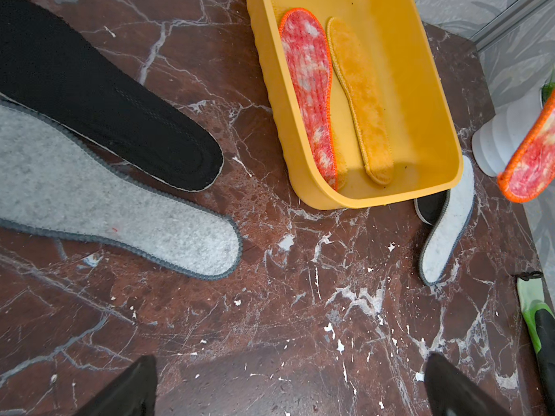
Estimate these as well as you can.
gap between jaw tips and the black insole at <14, 43>?
A. 308 millimeters
B. 1651 millimeters
C. 539 millimeters
D. 944 millimeters
Answer:
A
Quick one: gripper-relative move to the fluffy yellow-orange insole at <353, 66>, all three components?
A. right: 86 millimeters, down: 98 millimeters and forward: 362 millimeters
B. left: 86 millimeters, up: 98 millimeters and forward: 362 millimeters
C. right: 86 millimeters, up: 98 millimeters and forward: 362 millimeters
D. left: 86 millimeters, down: 98 millimeters and forward: 362 millimeters
Answer:
C
How far left or right of the fingertips is the grey felt insole at <0, 163>?
A. left: 212 millimeters
B. right: 212 millimeters
Answer:
A
What's the z-distance of the grey felt insole at <0, 163> from the camera?
A. 192 millimeters
B. 52 millimeters
C. 100 millimeters
Answer:
A
If I want the jaws centered on the grey felt insole at <0, 163> vertically in the wrist view, how far up or down do I go?
A. down: 35 millimeters
B. up: 35 millimeters
Answer:
B
